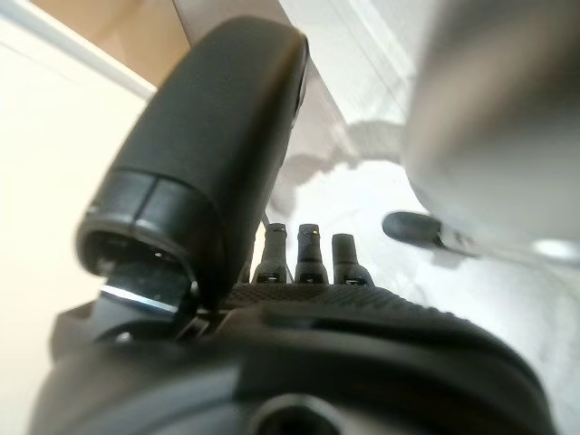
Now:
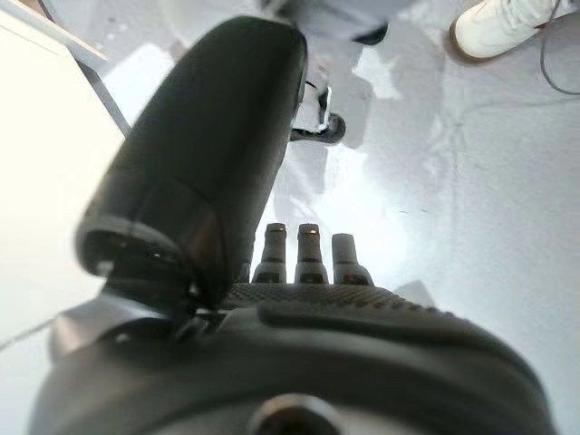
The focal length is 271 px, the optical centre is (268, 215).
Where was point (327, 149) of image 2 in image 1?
[461, 261]
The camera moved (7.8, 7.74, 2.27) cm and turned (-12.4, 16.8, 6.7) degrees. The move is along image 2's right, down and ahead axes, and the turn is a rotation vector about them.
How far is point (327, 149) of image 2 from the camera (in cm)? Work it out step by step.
Same point in image 1: (461, 261)
Lens distortion: small
With the camera's turn undone = (461, 261) rotated by (12.4, -16.8, -6.7) degrees = (359, 184)
Shift in y = 184 − 149 = 35 px
Pixels from centre = 184 − 215 = -31 px
Depth = (focal length × move down − pixels from centre × move ahead) ÷ shift = (271 × 7.74 − (-31) × 2.27) ÷ 35 = (2097.54 − (-70.37)) ÷ 35 = 2167.91 ÷ 35 = 61.9 cm
